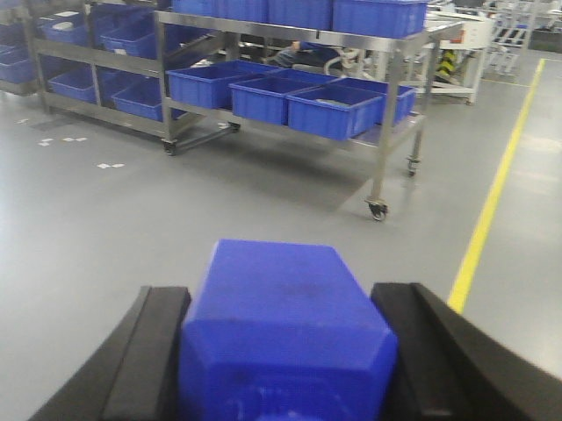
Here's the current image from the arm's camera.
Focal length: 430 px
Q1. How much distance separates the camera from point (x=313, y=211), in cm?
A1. Along the camera's viewing axis, point (x=313, y=211) is 222.6 cm out.

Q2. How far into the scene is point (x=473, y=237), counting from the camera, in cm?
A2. The depth of point (x=473, y=237) is 206.4 cm.

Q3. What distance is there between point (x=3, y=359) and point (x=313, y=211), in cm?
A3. The estimated distance from point (x=313, y=211) to point (x=3, y=359) is 142.8 cm.

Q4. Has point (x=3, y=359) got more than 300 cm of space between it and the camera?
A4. nope

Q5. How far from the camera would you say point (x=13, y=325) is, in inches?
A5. The depth of point (x=13, y=325) is 56.4 in.

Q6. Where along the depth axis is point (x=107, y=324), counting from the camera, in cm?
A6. The camera sees point (x=107, y=324) at a depth of 145.9 cm.

